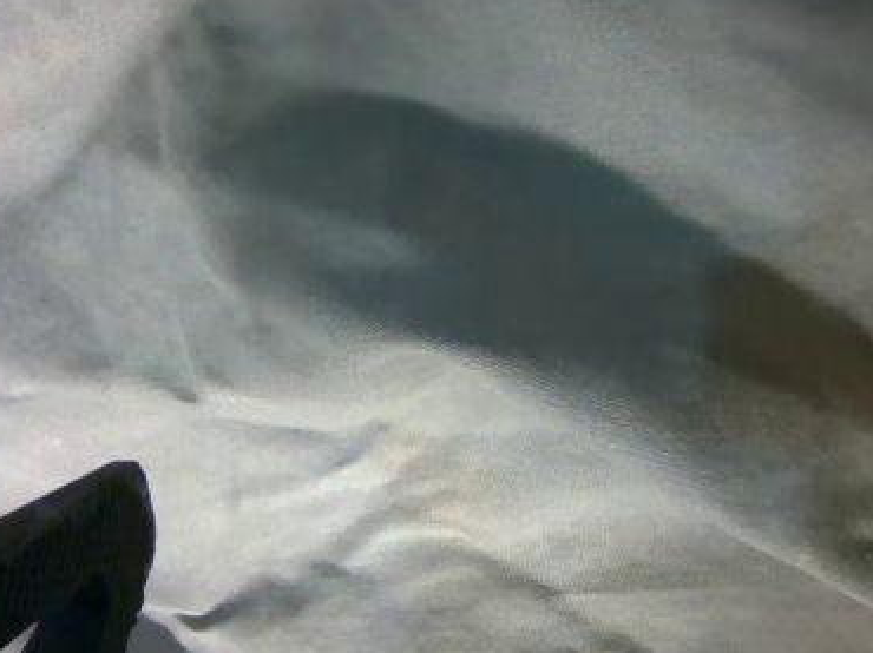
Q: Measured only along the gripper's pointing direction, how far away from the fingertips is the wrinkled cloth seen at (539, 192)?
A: Approximately 37 millimetres.
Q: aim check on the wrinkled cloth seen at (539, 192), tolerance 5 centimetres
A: yes
